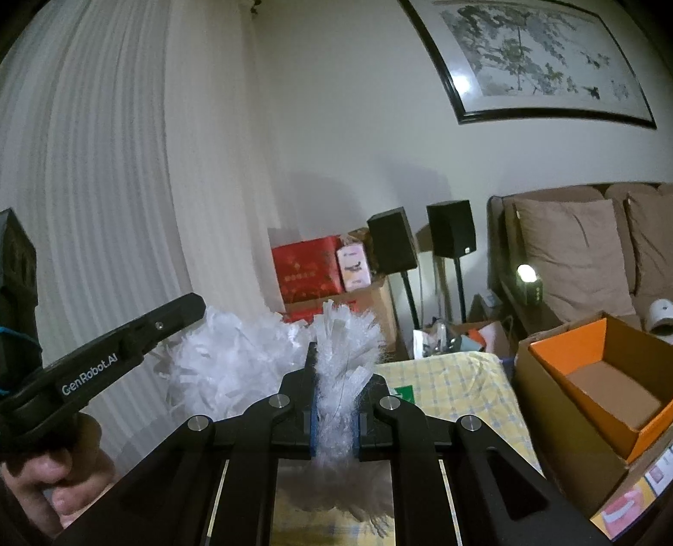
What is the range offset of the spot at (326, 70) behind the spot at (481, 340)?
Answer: About 31.0 centimetres.
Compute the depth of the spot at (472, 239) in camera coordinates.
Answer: About 98.0 centimetres.
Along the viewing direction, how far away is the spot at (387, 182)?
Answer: About 118.6 centimetres.
